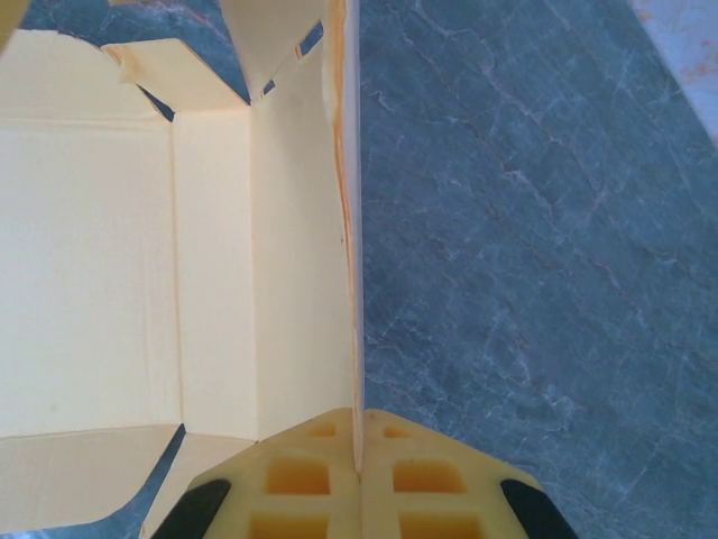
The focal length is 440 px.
Find out if the point at (448,27) is farther than 10cm from the camera
(A) No
(B) Yes
=> (B)
Of the two, the point at (527,279) and the point at (95,334), which one is farther back?
(A) the point at (95,334)
(B) the point at (527,279)
=> (B)
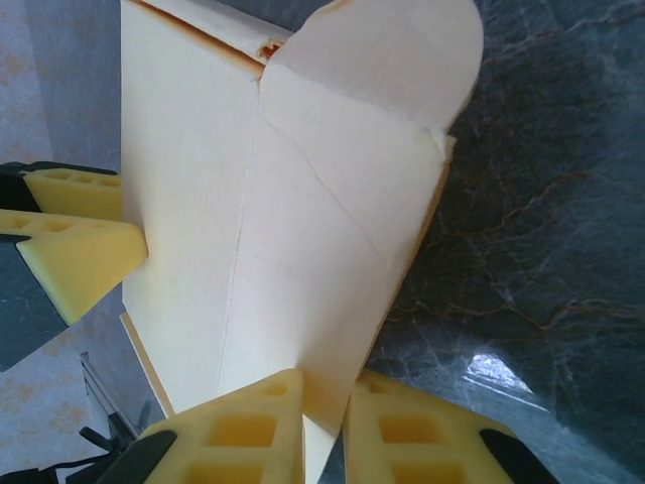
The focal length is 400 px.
Find out if the point at (490,58) is farther than 18cm from the camera
(A) No
(B) Yes
=> (A)
Of the two, the point at (136,375) and the point at (213,255), which one is farther back?
(A) the point at (136,375)
(B) the point at (213,255)
=> (A)
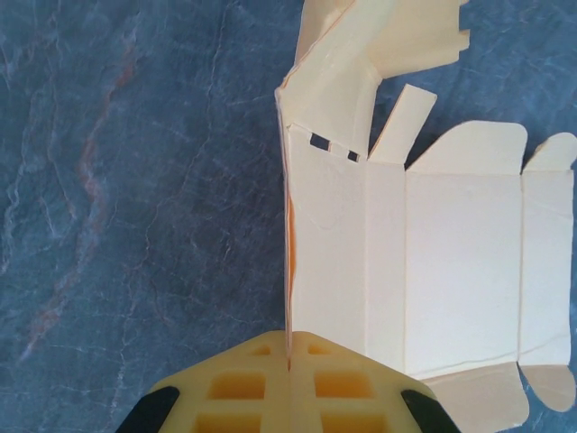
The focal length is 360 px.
Find out if the point at (52,99) is farther than 9cm from the camera
(A) No
(B) Yes
=> (B)
Of the two, the point at (217,59) and the point at (505,237), which one is farther back?
(A) the point at (505,237)
(B) the point at (217,59)
=> (A)
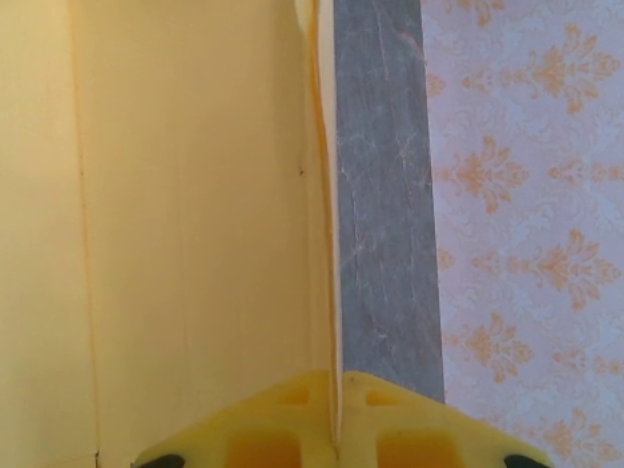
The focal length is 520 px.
Find out if the point at (494,115) is farther than 90cm from the camera
(A) Yes
(B) No
=> (B)
Of the two, the point at (56,315) and the point at (611,319), which one is farther back?
(A) the point at (56,315)
(B) the point at (611,319)
=> (B)
